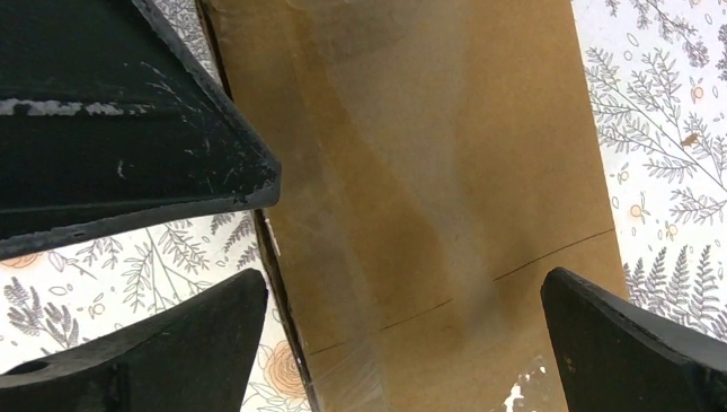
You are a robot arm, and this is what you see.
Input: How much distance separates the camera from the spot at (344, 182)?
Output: Somewhere near 14.7 centimetres.
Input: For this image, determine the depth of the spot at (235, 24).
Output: Roughly 14.1 centimetres.
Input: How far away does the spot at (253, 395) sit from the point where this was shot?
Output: That's 30.6 centimetres.
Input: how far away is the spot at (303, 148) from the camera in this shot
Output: The depth is 14.5 centimetres.
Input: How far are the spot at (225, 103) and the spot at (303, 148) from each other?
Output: Approximately 3.2 centimetres.
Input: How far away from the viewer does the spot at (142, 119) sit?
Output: 10.4 centimetres or so.
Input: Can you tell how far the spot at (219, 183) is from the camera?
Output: 11.9 centimetres from the camera.
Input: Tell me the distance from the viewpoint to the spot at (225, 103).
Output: That's 11.7 centimetres.
